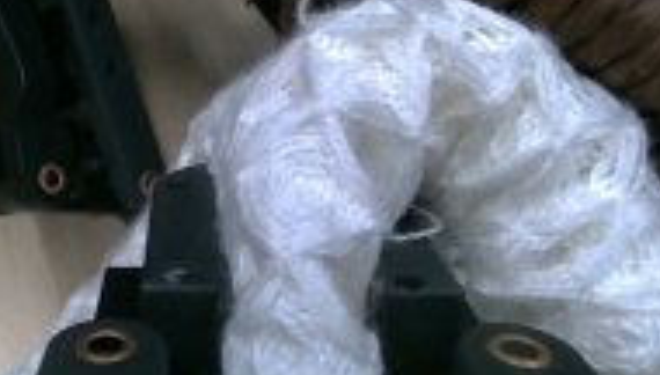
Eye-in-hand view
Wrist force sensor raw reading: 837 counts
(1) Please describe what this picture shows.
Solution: A bunched, textured white fabric lies between and around the dark jaws of a gripper, with another dark mechanical part and a pale surface visible to the left.
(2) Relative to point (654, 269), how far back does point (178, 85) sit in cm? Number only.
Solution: 12.7
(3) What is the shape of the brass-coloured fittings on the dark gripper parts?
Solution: The brass-coloured fittings are ring-shaped.
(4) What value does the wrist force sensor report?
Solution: 837 counts
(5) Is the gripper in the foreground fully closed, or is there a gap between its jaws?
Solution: The gripper is not fully closed, as its jaws are apart with material between them.
